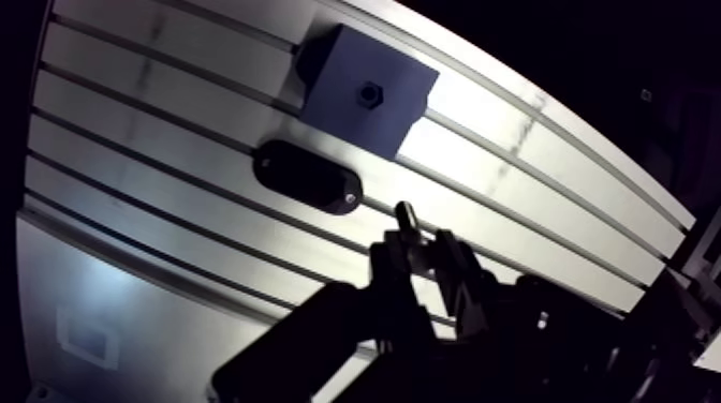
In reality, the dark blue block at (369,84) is 0.072 meters wide.
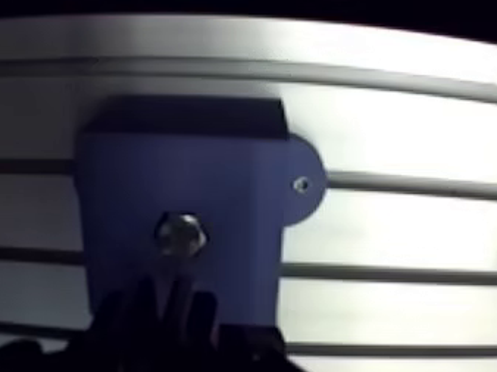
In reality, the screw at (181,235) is 0.018 meters wide.
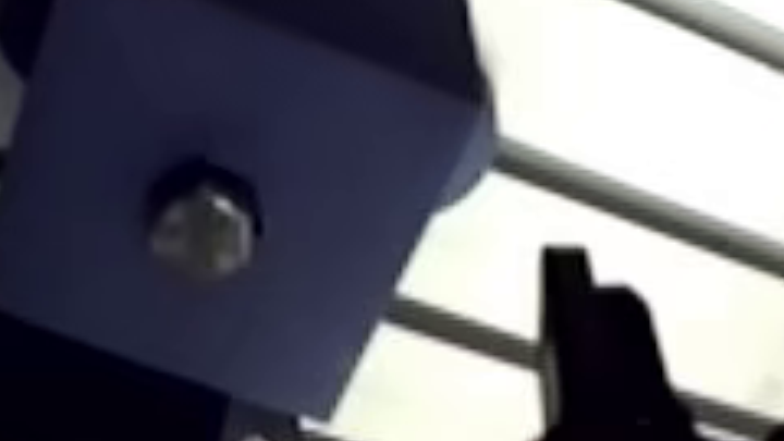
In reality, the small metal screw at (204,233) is 0.019 meters wide.
